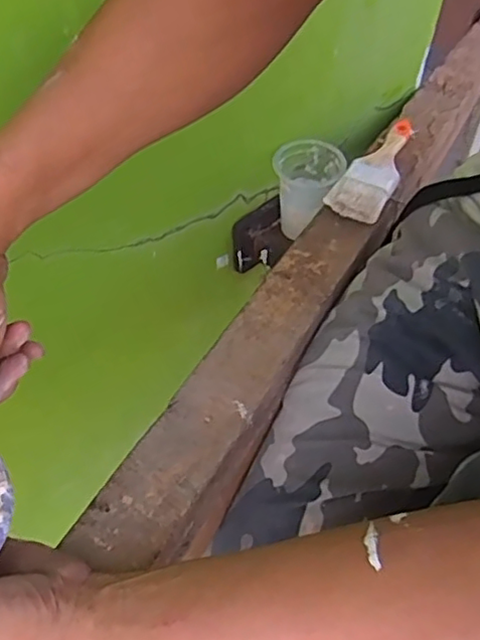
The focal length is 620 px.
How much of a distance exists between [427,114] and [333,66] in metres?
0.165

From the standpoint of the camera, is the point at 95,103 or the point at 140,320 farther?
the point at 140,320

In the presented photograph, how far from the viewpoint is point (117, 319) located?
653 mm

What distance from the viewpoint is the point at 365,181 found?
0.611m

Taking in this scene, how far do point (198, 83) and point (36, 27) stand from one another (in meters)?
0.121

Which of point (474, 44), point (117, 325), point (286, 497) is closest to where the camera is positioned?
point (286, 497)

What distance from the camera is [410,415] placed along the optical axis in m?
0.462

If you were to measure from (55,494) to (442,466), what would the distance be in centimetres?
51.9

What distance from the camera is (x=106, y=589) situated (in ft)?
1.046

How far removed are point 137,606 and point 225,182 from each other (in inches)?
16.96

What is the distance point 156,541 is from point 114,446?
0.470 m

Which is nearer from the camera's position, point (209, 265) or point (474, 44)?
point (209, 265)

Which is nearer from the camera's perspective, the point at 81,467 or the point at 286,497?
the point at 286,497

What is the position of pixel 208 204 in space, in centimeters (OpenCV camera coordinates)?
(-3.2, -11.7, 63.5)

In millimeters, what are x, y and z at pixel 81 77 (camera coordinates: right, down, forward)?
(-84, -127, 325)

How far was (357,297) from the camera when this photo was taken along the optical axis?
51.9cm

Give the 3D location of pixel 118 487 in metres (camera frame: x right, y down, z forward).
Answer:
(-0.080, 0.111, 0.403)

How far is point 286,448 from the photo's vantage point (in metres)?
0.465

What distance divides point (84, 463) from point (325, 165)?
477 millimetres

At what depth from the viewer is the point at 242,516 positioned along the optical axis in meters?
0.452

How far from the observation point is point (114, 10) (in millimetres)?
338

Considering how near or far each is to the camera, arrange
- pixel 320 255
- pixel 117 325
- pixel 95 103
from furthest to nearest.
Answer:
pixel 117 325 → pixel 320 255 → pixel 95 103

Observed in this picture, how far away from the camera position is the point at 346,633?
0.963 ft
